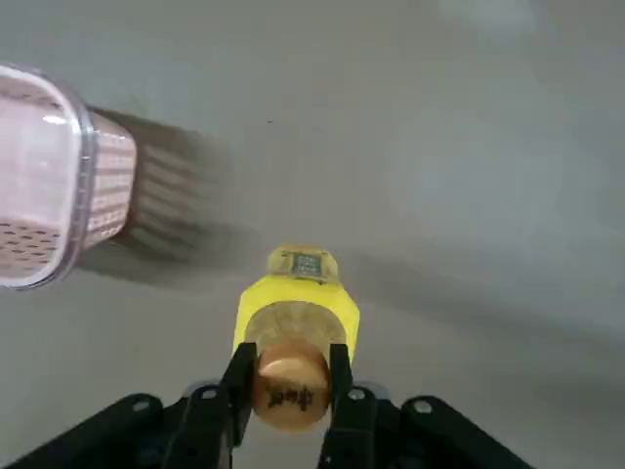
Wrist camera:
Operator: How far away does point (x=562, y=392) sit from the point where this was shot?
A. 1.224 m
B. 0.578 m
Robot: B
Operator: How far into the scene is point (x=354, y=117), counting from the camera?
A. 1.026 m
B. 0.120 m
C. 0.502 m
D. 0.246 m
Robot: C
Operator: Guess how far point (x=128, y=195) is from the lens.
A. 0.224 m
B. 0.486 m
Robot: B
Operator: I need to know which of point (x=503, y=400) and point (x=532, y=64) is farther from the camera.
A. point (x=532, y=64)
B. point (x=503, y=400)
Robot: B
